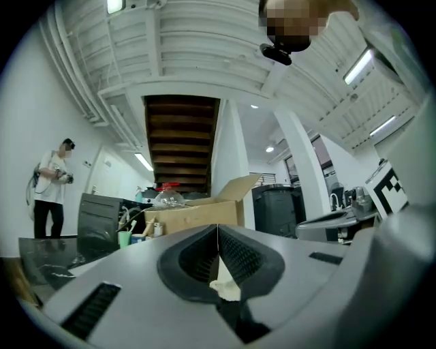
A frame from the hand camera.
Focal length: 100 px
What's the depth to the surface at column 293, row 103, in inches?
61.5

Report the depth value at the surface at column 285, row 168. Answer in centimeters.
631.5

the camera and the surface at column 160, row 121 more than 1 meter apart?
yes

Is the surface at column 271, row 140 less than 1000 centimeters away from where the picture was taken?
yes

